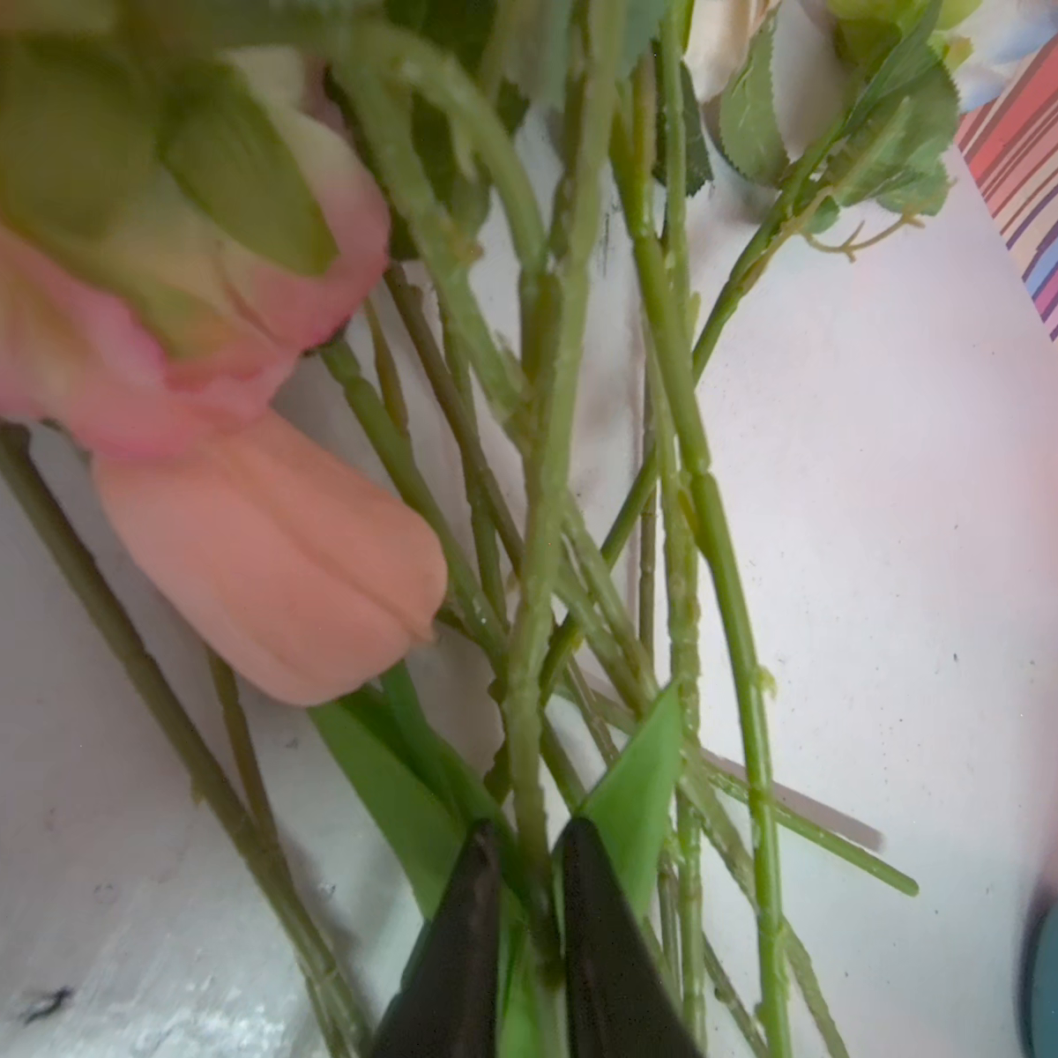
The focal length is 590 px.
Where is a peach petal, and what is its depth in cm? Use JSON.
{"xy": [272, 566], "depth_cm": 7.5}
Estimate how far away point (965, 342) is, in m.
0.29
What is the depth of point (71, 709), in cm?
9.3
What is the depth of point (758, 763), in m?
0.17
